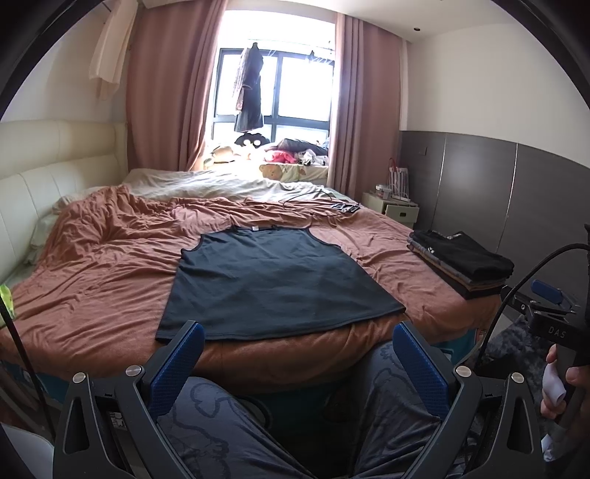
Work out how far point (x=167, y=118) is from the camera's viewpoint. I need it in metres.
1.372

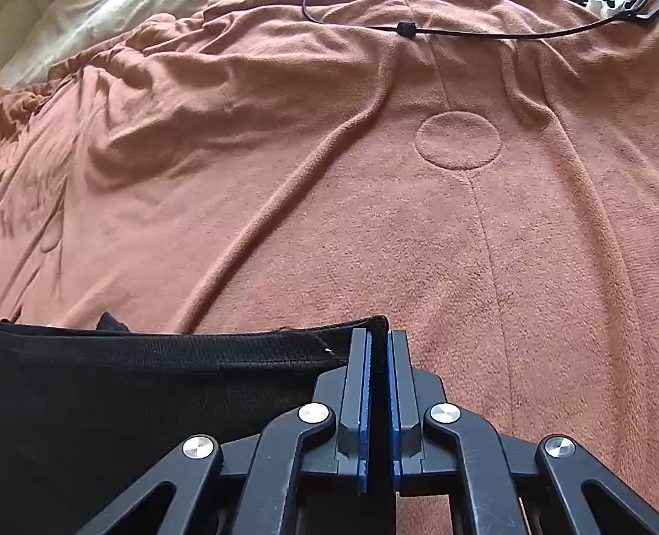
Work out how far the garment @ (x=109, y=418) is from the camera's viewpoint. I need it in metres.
0.153

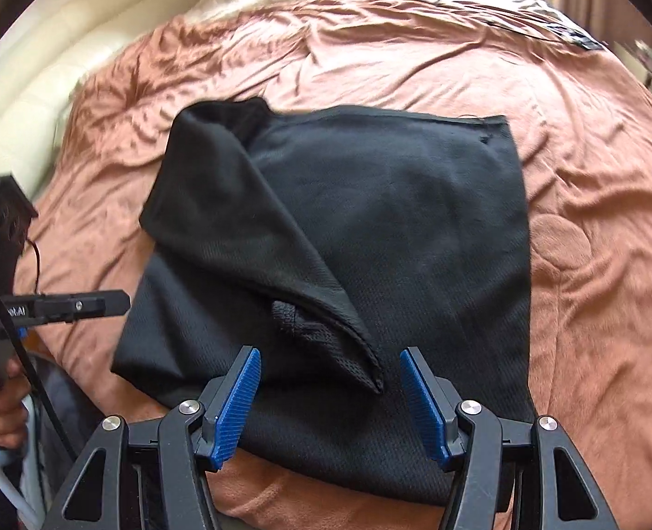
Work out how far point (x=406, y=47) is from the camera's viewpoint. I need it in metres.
0.372

